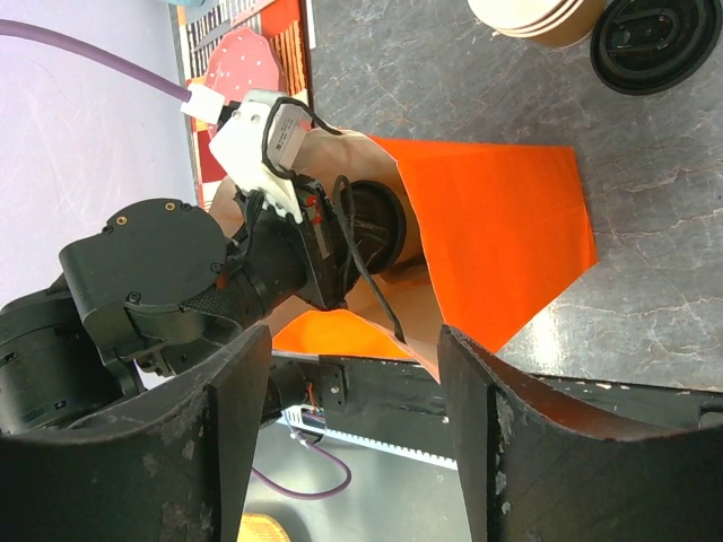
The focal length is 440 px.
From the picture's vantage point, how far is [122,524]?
61 millimetres

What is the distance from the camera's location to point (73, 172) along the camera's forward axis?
75.4 centimetres

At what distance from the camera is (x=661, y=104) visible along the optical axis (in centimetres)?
36.4

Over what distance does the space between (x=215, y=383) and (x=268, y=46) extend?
2.124ft

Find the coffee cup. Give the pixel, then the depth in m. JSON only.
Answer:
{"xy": [560, 25], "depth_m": 0.328}

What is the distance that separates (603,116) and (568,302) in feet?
0.568

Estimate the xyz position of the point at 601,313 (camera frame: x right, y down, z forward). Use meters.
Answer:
(0.228, 0.039, 0.414)

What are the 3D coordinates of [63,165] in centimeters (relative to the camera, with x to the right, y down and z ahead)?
(-50.2, -18.1, 74.3)

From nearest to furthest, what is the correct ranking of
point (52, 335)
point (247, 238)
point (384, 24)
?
point (52, 335) → point (247, 238) → point (384, 24)

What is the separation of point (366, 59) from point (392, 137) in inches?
4.14

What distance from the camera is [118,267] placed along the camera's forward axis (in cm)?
19.0

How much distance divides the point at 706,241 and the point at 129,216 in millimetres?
419

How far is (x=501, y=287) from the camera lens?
271mm

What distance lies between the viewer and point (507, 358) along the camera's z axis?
47.9 cm

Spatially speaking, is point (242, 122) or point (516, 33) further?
point (516, 33)

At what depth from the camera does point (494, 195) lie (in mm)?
278

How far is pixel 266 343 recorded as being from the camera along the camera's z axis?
14.3 cm

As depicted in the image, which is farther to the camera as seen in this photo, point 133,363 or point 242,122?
point 242,122
